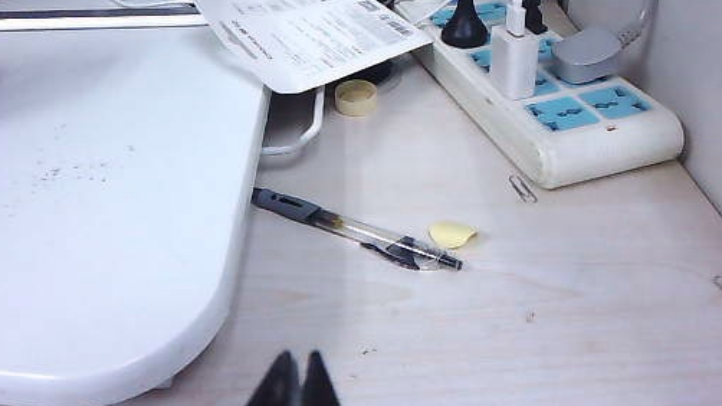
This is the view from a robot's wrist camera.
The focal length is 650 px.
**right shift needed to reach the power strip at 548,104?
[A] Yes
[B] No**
A

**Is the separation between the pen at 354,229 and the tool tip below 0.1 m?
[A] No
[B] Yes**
A

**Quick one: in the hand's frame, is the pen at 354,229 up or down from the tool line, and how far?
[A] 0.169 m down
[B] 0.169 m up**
A

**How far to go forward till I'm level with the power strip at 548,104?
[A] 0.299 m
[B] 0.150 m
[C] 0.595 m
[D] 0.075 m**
A

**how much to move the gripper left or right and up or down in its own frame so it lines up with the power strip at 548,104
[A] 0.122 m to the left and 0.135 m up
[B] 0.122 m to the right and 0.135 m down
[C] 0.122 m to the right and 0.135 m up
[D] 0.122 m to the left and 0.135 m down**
B

